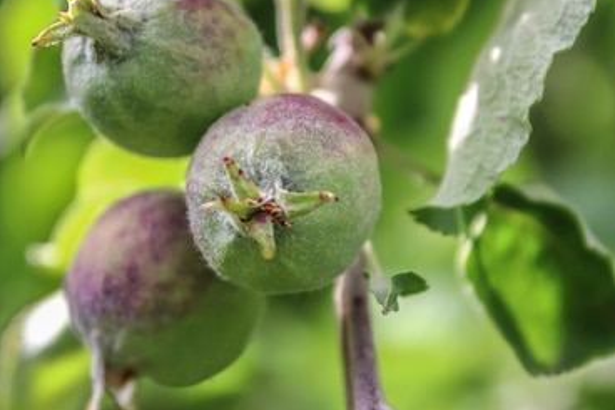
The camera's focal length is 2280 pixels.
1. Give me the range from the camera to the cluster of young fruit at 231,196. (in centimetres) Answer in JSON.
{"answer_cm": 26.3}
2. Estimate the distance from the camera to the unripe apple fruit at 156,61. (in centimetres) Answer in JSON.
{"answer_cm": 28.0}
3. How far away does the green leaf at 34,400 sit from the point where this was shot (centimetres)? Answer in JSON.
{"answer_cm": 36.7}
4. What's the extra depth of pixel 595,313 beyond pixel 306,196 (centimetres)? Answer in JSON.
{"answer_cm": 6.8}
